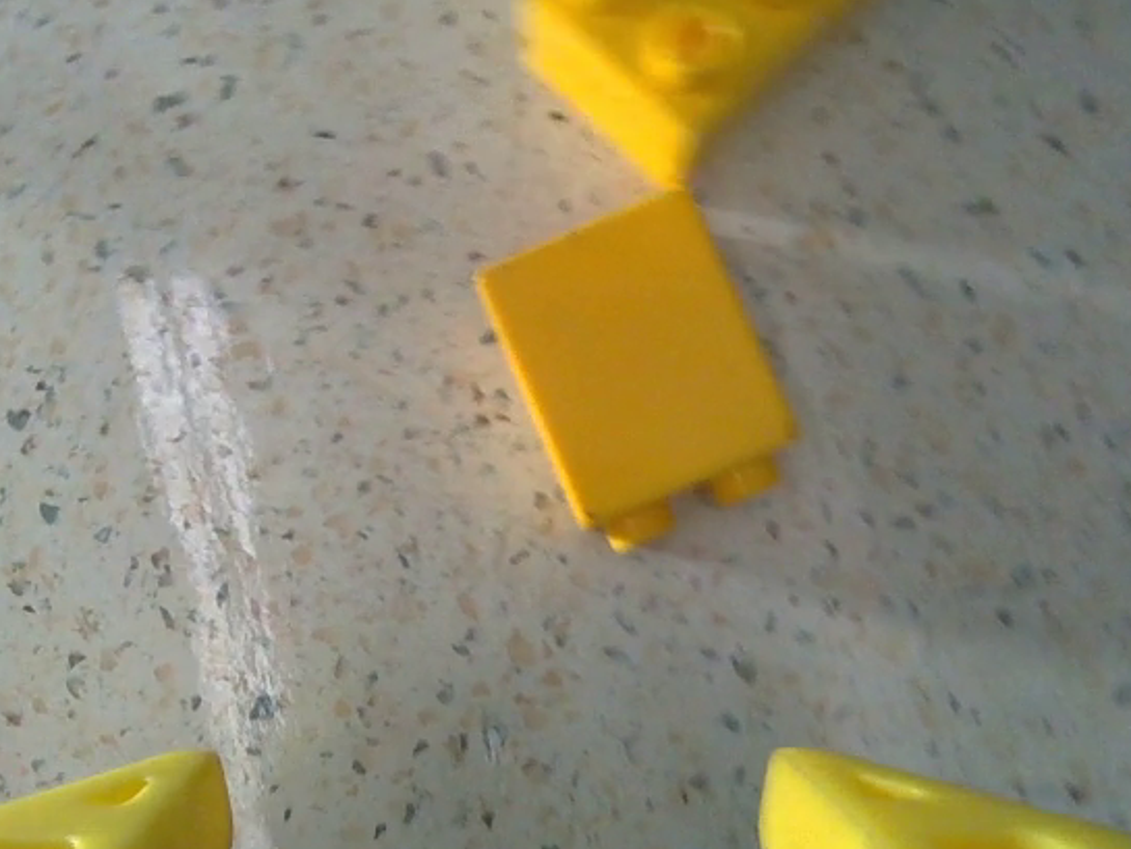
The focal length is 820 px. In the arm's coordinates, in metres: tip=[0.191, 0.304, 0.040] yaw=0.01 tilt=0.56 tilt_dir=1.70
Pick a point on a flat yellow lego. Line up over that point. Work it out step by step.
Flat yellow lego: at (638, 368)
Where the gripper would land: (506, 738)
Gap right in the image ≈ 0.019 m
Gap up in the image ≈ 0.052 m
Image right, in the arm's axes = (cos(yaw), sin(yaw)) = (cos(0.01), sin(0.01)) = (1.000, 0.010)
Image up, in the arm's axes = (-sin(yaw), cos(yaw)) = (-0.010, 1.000)
Move = gap right × image right + gap up × image up = 0.019 × (1.000, 0.010) + 0.052 × (-0.010, 1.000) = (0.018, 0.052) m
Target = tip + move = (0.191, 0.304) + (0.018, 0.052) = (0.209, 0.356) m
Distance to move = √(0.018² + 0.052²) = 0.055 m
Lined up before moving (within 0.02 m)? 0.055 ≥ 0.02, so no
